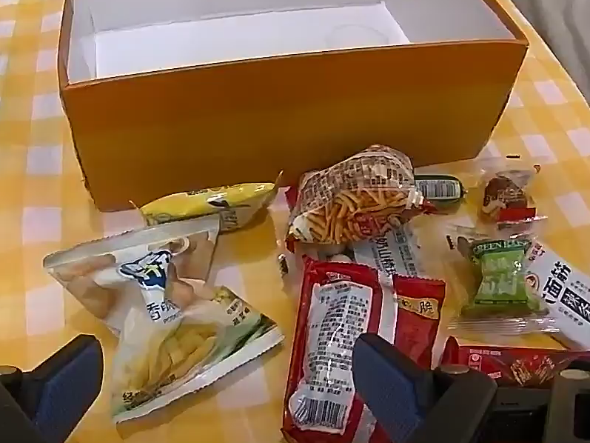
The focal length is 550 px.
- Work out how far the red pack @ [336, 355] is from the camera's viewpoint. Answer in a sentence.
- The distance from the camera to the red pack @ [336, 355] is 279 mm.
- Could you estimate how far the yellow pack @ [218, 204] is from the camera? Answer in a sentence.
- In camera coordinates, the yellow pack @ [218, 204] has a depth of 307 mm.
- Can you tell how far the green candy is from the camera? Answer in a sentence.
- The estimated depth of the green candy from the camera is 296 mm.
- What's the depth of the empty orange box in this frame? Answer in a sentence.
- The distance between the lens and the empty orange box is 324 mm.
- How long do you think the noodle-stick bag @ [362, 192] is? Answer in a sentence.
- From one end to the other, the noodle-stick bag @ [362, 192] is roughly 78 mm.
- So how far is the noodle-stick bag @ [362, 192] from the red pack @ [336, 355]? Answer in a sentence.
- The actual distance between the noodle-stick bag @ [362, 192] and the red pack @ [336, 355] is close to 92 mm.
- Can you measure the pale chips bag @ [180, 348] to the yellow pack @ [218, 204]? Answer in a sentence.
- The real-world distance between the pale chips bag @ [180, 348] and the yellow pack @ [218, 204] is approximately 82 mm.
